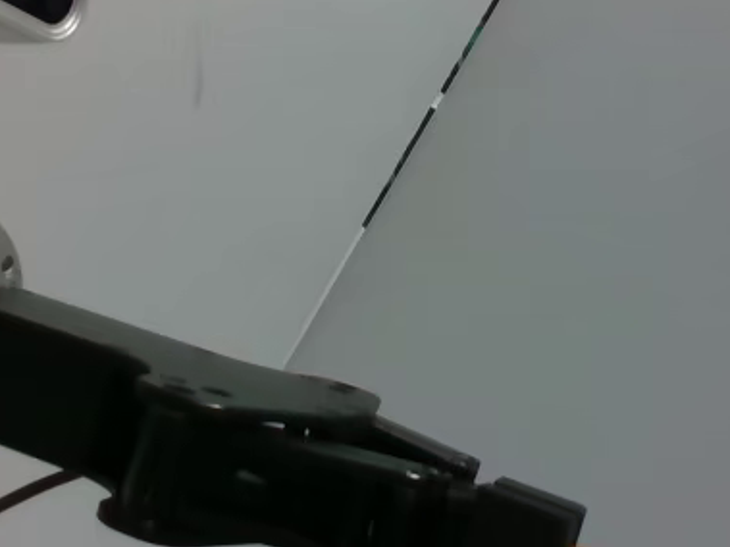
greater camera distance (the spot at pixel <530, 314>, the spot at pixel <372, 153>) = The spot at pixel <372, 153>.
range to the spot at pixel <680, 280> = 66.3 cm.
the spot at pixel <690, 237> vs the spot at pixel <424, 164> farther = The spot at pixel <424, 164>.
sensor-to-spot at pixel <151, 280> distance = 77.7 cm.
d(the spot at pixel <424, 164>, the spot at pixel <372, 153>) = 4.2 cm.
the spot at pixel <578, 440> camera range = 65.4 cm.
